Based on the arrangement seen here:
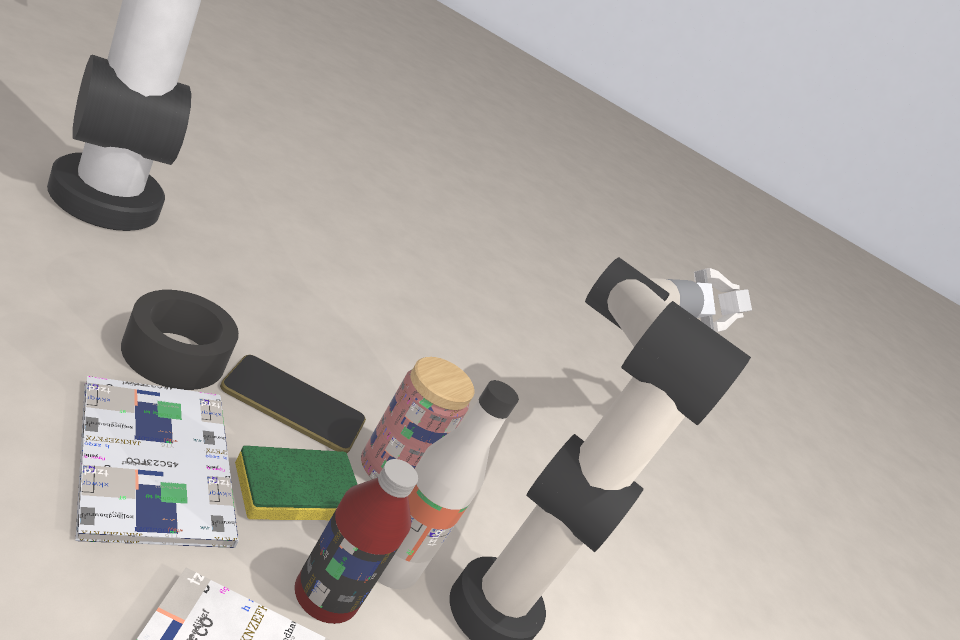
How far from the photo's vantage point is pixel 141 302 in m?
0.841

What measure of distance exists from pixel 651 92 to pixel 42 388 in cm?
325.7

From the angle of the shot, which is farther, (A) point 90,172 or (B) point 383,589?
(A) point 90,172

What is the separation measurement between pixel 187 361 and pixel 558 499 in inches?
15.95

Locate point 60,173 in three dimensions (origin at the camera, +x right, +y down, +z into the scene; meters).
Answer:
(-0.517, -0.181, 0.984)

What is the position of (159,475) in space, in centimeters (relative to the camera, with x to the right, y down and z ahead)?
(-28.9, 14.0, 72.0)

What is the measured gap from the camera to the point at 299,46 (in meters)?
2.008

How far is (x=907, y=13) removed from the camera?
3293mm

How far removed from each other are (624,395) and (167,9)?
0.679m

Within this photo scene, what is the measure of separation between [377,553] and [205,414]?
0.876 feet

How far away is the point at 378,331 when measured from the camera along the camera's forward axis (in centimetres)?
111.3

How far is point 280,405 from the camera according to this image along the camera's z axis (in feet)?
2.881

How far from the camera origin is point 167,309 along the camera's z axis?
87.5 cm

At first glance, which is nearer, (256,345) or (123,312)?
(123,312)

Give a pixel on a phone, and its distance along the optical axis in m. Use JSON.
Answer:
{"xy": [294, 403], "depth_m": 0.892}

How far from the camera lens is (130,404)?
0.772 m

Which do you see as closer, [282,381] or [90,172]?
[282,381]

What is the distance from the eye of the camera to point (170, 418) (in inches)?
30.79
